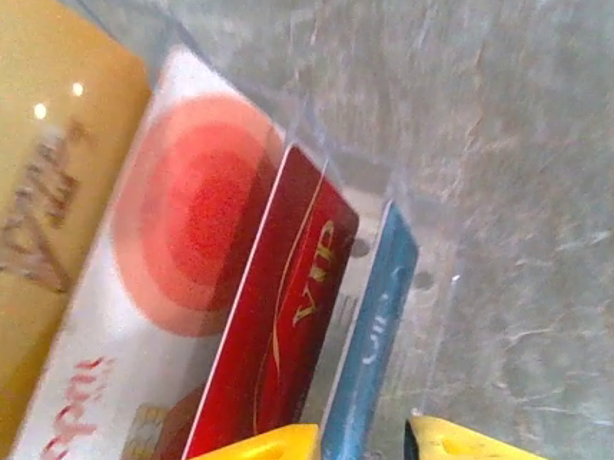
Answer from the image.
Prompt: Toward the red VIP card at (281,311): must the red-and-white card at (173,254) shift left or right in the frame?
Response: right

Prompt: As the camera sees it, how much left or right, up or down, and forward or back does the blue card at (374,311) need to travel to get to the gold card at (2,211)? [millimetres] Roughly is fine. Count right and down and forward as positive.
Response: [-65, -24, -58]

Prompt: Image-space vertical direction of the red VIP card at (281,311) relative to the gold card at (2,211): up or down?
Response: down

